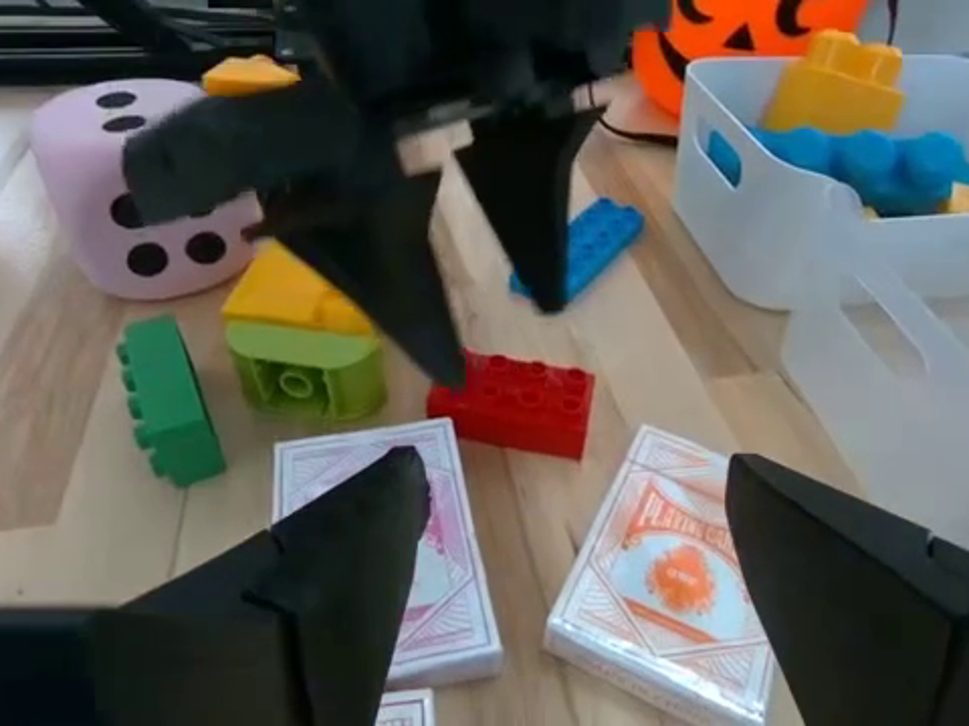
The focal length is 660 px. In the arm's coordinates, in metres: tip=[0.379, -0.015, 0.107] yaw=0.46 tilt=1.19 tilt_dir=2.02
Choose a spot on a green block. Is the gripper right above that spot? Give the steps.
Green block: pixel (162, 400)
Spot straight below the gripper: below the image
Offset right in the image: about -0.134 m
Offset up in the image: about 0.097 m
Image right, in the arm's axes = (cos(yaw), sin(yaw)) = (cos(0.46), sin(0.46)) = (0.896, 0.444)
Image up, in the arm's axes = (-sin(yaw), cos(yaw)) = (-0.444, 0.896)
Move = offset right * image right + offset up * image up = -0.134 * (0.896, 0.444) + 0.097 * (-0.444, 0.896) = (-0.163, 0.027) m
Target = tip + move = (0.379, -0.015) + (-0.163, 0.027) = (0.216, 0.012) m
Length of the move = sqrt((-0.163)^2 + 0.027^2) = 0.165 m
Lined up (within 0.02 m)? 0.165 >= 0.02, so no
